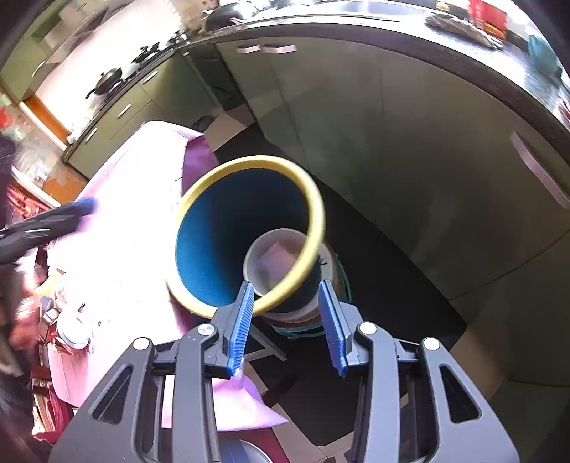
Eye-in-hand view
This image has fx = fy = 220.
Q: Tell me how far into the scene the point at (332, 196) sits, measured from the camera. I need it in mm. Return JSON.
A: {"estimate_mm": 951}
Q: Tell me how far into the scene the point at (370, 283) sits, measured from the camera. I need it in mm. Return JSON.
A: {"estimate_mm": 759}
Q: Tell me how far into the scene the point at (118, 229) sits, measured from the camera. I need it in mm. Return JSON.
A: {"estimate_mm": 292}
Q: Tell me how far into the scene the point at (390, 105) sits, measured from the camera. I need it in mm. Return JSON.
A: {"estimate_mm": 343}
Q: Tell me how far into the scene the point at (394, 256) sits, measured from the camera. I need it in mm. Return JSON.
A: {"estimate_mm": 764}
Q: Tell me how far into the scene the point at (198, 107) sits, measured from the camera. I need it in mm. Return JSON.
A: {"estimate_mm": 1587}
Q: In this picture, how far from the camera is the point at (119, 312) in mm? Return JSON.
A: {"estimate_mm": 220}
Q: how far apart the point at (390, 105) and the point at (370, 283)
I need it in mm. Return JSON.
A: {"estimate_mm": 611}
